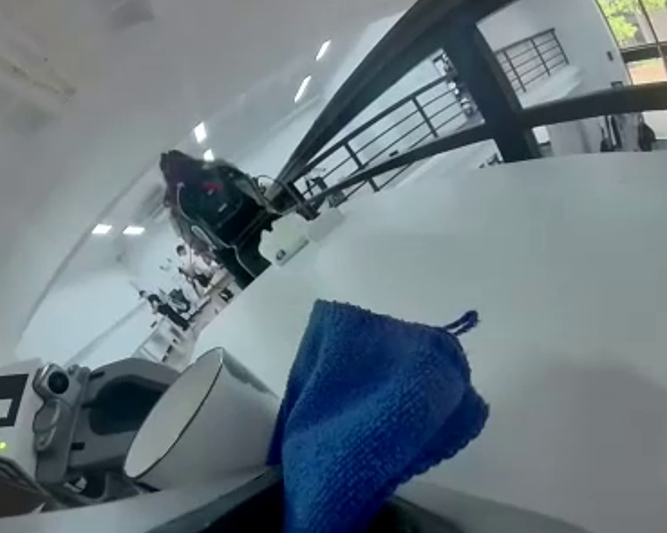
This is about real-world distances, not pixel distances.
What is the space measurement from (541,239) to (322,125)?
0.80m

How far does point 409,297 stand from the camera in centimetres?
24.6

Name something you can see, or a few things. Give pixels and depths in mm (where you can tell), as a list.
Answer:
- tilted mug [206, 412]
- cloth [369, 412]: 71 mm

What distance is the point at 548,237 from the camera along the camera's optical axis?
0.19 m

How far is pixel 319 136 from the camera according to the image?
92.5cm

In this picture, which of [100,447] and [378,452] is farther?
[100,447]

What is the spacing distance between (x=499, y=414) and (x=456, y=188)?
0.34 meters

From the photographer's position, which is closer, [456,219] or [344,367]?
[344,367]

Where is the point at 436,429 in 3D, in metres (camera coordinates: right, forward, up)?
(0.032, 0.069, -0.046)

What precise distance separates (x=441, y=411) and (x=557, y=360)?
0.313ft

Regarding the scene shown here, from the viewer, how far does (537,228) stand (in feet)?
0.68

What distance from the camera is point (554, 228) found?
7.70 inches

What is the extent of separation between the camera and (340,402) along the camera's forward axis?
8.0 cm

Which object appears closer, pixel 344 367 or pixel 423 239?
pixel 344 367

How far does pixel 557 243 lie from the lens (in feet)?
0.59

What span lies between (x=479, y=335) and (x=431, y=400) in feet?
0.37

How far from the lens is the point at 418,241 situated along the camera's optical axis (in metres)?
0.33

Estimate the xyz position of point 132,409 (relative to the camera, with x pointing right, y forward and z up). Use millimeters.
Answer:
(-166, 168, -109)
